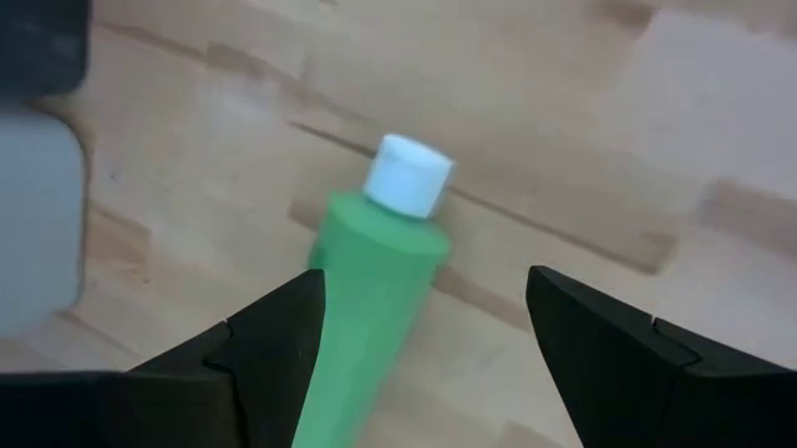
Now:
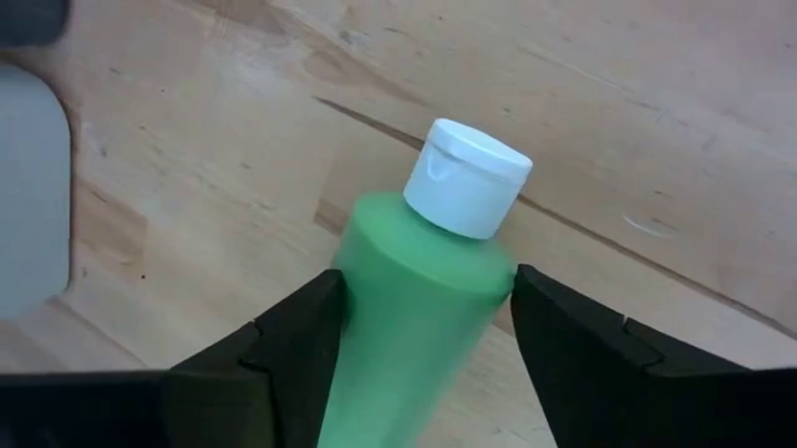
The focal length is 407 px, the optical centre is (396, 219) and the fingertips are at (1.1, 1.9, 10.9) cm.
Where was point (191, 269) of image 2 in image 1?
[188, 269]
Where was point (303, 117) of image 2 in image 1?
[276, 138]
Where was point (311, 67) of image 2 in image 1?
[282, 100]
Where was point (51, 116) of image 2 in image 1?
[65, 150]
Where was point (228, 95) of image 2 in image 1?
[216, 124]
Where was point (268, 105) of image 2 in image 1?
[248, 130]
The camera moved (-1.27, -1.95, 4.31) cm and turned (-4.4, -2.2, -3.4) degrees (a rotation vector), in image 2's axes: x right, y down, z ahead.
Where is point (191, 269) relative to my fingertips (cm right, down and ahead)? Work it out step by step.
Match in image 1: (188, 269)
Lens distortion: small
Without the rotation = (188, 269) rotated by (4.4, 2.2, 3.4) degrees = (207, 225)
Parallax in y = 225 − 269 = -44 px
Pixels from centre = 225 − 219 = 6 px
Depth = (focal length × move down − pixels from centre × move ahead) ÷ parallax = (407 × (-1.95) − 6 × 4.31) ÷ (-44) = (-793.65 − 25.86) ÷ (-44) = -819.51 ÷ (-44) = 18.6 cm
Right of the camera = (x − centre x) × depth ÷ focal length = (191 − 396) × 18.6 ÷ 407 = -9.4 cm
Down from the camera = (y − centre y) × depth ÷ focal length = (269 − 219) × 18.6 ÷ 407 = 2.3 cm
Offset = (right, down, depth) − fingertips = (-9.4, 2.3, 18.6) − (1.1, 1.9, 10.9) = (-10.5, 0.4, 7.7) cm
Between the fingers? no
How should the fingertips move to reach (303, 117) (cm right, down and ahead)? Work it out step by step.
Match in image 1: (276, 138)
Lens distortion: small
Without the rotation = (276, 138) rotated by (4.4, 2.2, 3.4) degrees = (297, 99)
Parallax in y = 99 − 117 = -18 px
Pixels from centre = 99 − 219 = -120 px
Depth = (focal length × move down − pixels from centre × move ahead) ÷ parallax = (407 × (-1.95) − (-120) × 4.31) ÷ (-18) = (-793.65 − (-517.2)) ÷ (-18) = -276.45 ÷ (-18) = 15.4 cm
Right of the camera = (x − centre x) × depth ÷ focal length = (303 − 396) × 15.4 ÷ 407 = -3.5 cm
Down from the camera = (y − centre y) × depth ÷ focal length = (117 − 219) × 15.4 ÷ 407 = -3.9 cm
Offset = (right, down, depth) − fingertips = (-3.5, -3.9, 15.4) − (1.1, 1.9, 10.9) = (-4.6, -5.8, 4.5) cm
Between the fingers? no
